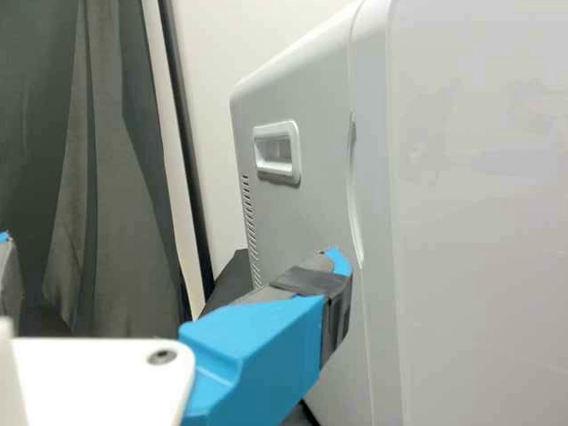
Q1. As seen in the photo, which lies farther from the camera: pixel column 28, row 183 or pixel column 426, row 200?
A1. Pixel column 28, row 183

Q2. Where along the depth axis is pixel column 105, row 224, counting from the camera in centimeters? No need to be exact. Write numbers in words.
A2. One hundred three centimetres

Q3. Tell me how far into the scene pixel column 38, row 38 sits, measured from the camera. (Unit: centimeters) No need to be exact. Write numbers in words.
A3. Ninety-seven centimetres

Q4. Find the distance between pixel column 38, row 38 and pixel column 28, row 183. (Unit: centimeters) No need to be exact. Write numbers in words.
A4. Thirty-six centimetres

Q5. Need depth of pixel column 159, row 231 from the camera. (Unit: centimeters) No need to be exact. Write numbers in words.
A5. One hundred eight centimetres

